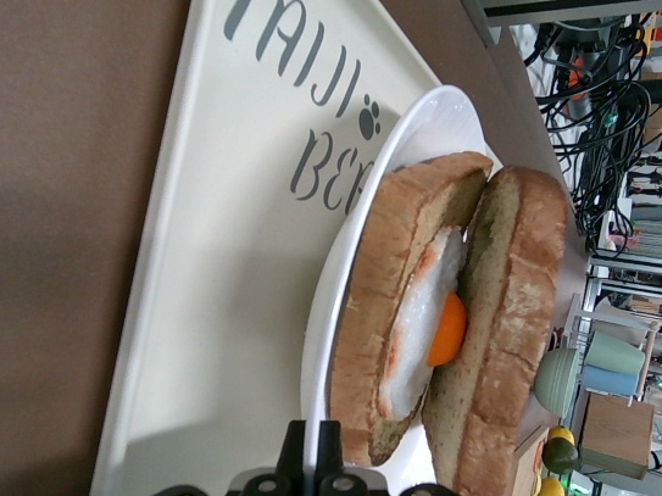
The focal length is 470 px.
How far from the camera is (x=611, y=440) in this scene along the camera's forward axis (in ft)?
8.21

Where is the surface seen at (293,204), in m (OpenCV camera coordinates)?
(-0.014, -0.017, 0.182)

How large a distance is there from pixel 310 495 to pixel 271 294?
0.07 meters

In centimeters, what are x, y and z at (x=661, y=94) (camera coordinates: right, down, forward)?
(56.9, -26.4, 80.3)

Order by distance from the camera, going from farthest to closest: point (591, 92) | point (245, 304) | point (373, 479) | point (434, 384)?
point (591, 92)
point (434, 384)
point (245, 304)
point (373, 479)

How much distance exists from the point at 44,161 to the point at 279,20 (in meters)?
0.09

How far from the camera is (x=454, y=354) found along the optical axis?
18.6 cm

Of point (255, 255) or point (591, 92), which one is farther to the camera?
point (591, 92)

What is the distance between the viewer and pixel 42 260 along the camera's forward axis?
0.11 metres

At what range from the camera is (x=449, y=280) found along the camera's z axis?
0.19 meters

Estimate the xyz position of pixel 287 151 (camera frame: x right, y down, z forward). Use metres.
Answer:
(-0.016, -0.035, 0.175)

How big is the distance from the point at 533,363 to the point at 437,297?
0.04 metres

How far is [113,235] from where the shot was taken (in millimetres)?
125

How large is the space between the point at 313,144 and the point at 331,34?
4.3cm

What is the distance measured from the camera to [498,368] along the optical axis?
160mm

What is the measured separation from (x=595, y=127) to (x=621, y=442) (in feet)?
8.06

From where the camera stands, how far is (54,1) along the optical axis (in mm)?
107

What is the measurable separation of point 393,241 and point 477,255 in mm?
55

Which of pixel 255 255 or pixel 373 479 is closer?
pixel 373 479

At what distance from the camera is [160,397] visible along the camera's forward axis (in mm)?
141

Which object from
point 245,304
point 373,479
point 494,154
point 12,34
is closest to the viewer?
point 12,34

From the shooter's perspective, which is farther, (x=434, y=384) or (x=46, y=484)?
(x=434, y=384)

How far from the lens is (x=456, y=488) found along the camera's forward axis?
0.532ft
